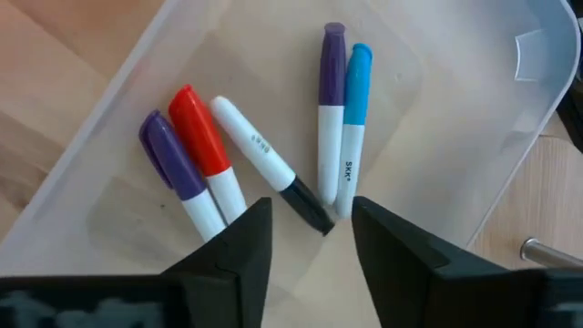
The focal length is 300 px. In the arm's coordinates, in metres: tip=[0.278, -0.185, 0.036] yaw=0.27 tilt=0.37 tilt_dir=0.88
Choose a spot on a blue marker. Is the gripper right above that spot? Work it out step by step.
Blue marker: pixel (361, 59)
Spot straight below the gripper: (291, 192)
Error right in the picture: about 0.035 m
Error up in the picture: about 0.063 m
Picture right, in the arm's axes = (cos(yaw), sin(yaw)) = (cos(0.27), sin(0.27)) = (0.964, 0.267)
Picture up, in the arm's axes = (-sin(yaw), cos(yaw)) = (-0.267, 0.964)
Move = error right * picture right + error up * picture up = 0.035 * (0.964, 0.267) + 0.063 * (-0.267, 0.964) = (0.017, 0.070) m
Target = tip + move = (0.278, -0.185) + (0.017, 0.070) = (0.295, -0.115) m
Length of the move = sqrt(0.017^2 + 0.070^2) = 0.072 m
Lined up (within 0.02 m)? 0.072 >= 0.02, so no
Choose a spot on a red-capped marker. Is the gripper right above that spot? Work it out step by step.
Red-capped marker: pixel (199, 136)
Spot straight below the gripper: (291, 192)
Error right in the picture: about -0.040 m
Error up in the picture: about 0.028 m
Picture right, in the arm's axes = (cos(yaw), sin(yaw)) = (cos(0.27), sin(0.27)) = (0.964, 0.267)
Picture up, in the arm's axes = (-sin(yaw), cos(yaw)) = (-0.267, 0.964)
Move = error right * picture right + error up * picture up = -0.040 * (0.964, 0.267) + 0.028 * (-0.267, 0.964) = (-0.046, 0.016) m
Target = tip + move = (0.278, -0.185) + (-0.046, 0.016) = (0.232, -0.169) m
Length of the move = sqrt((-0.046)^2 + 0.016^2) = 0.049 m
Lined up (within 0.02 m)? 0.049 >= 0.02, so no
